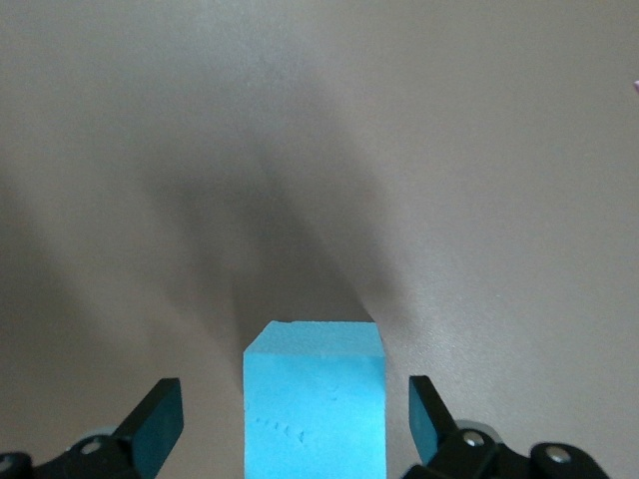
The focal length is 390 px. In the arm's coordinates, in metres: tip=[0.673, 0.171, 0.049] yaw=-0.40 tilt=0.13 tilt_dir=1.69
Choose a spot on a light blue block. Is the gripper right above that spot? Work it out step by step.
Light blue block: pixel (314, 374)
Going straight down, the gripper lands at: (296, 381)
Error right in the picture ≈ 0.009 m
Error up in the picture ≈ 0.008 m
Picture right, in the arm's axes = (cos(yaw), sin(yaw)) = (cos(-0.40), sin(-0.40)) = (0.921, -0.389)
Picture up, in the arm's axes = (-sin(yaw), cos(yaw)) = (0.389, 0.921)
Move = error right * picture right + error up * picture up = 0.009 * (0.921, -0.389) + 0.008 * (0.389, 0.921) = (0.011, 0.004) m
Target = tip + move = (0.673, 0.171) + (0.011, 0.004) = (0.684, 0.175) m
Length of the move = sqrt(0.011^2 + 0.004^2) = 0.012 m
Lined up (within 0.02 m)? 0.012 < 0.02, so yes
